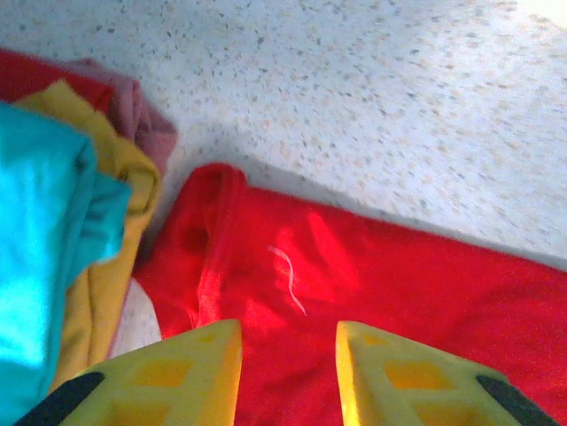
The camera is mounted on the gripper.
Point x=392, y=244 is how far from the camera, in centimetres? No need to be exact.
roughly 21 centimetres
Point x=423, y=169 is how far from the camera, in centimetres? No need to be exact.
roughly 21 centimetres
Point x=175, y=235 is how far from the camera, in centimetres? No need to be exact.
roughly 18 centimetres
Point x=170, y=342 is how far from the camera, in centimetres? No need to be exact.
roughly 8 centimetres
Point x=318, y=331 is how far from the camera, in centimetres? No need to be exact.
roughly 21 centimetres
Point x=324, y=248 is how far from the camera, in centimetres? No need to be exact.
roughly 20 centimetres
